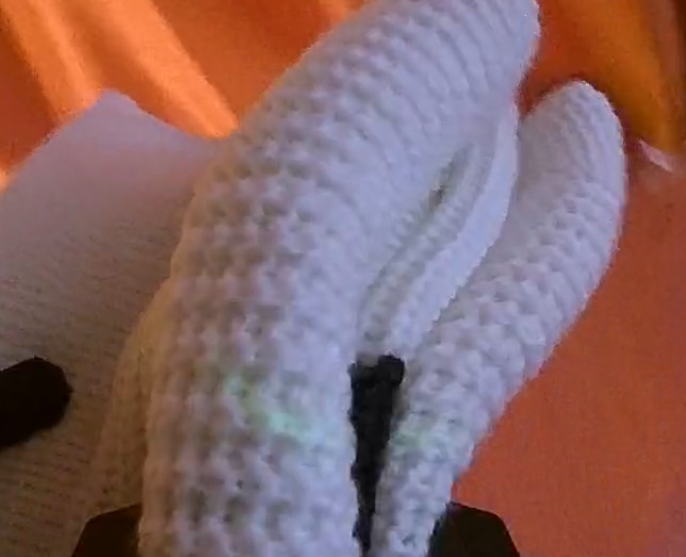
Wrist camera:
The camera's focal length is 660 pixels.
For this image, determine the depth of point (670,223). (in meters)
Its depth is about 0.448 m.
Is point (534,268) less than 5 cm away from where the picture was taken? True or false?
False
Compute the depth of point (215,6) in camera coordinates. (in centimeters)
47.4 cm or so.
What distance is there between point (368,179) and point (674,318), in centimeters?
~36.8 cm
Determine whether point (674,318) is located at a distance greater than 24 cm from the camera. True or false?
True
